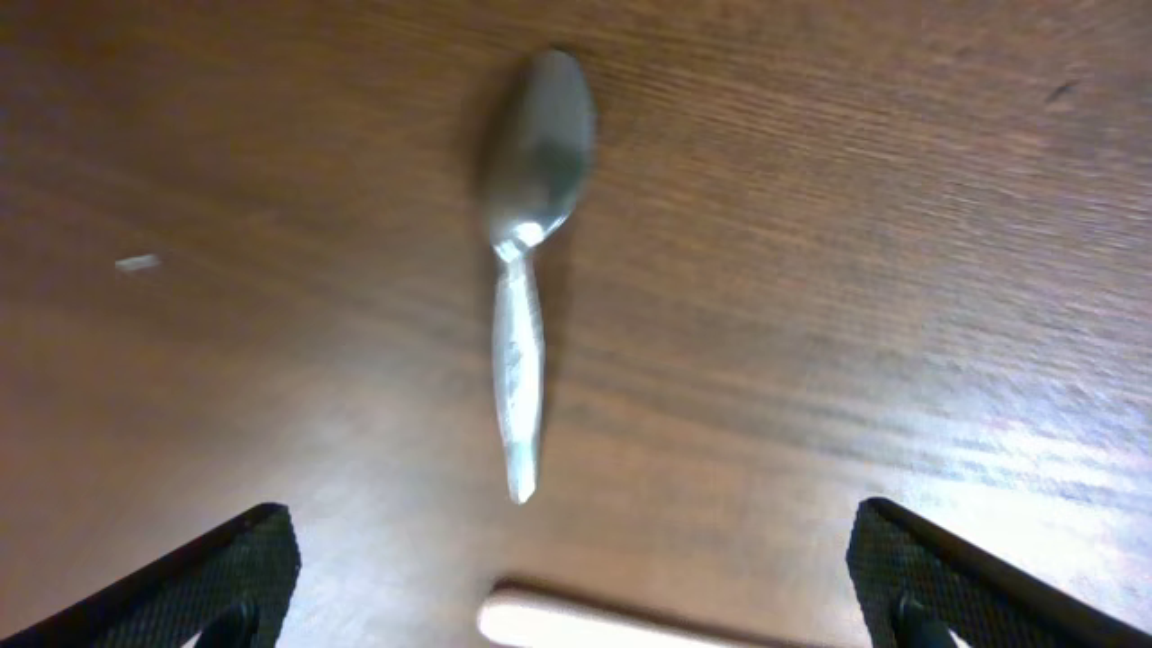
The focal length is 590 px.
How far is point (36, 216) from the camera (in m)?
0.169
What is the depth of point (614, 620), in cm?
20.7
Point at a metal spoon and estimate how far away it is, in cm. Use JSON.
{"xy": [542, 153], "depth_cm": 13.6}
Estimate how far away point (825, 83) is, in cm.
12.8
